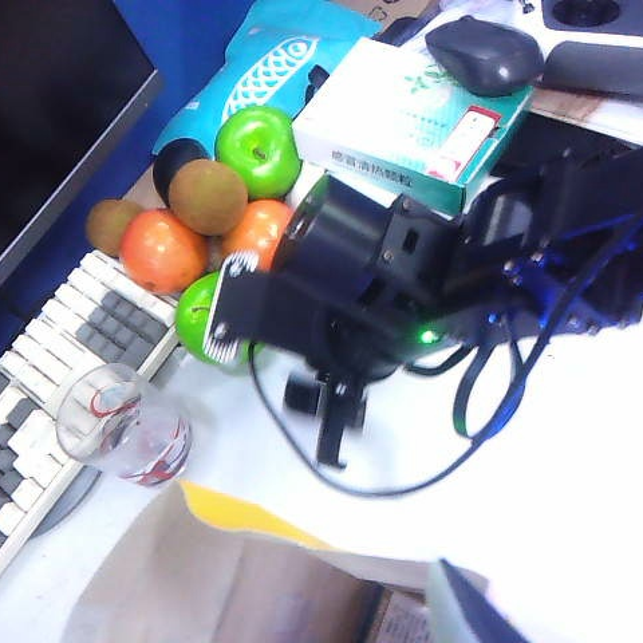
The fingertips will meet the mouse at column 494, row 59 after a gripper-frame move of 17.4 centimetres to the right, 3.3 centimetres up and 40.5 centimetres forward.
